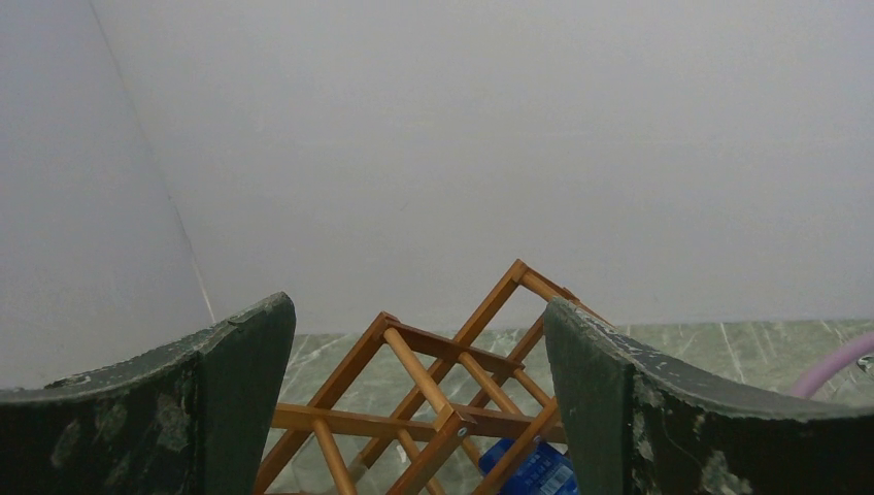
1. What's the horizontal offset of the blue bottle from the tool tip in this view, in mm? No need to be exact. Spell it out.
Right: ninety-eight millimetres
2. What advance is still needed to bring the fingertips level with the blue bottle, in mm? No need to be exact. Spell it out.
Nine millimetres
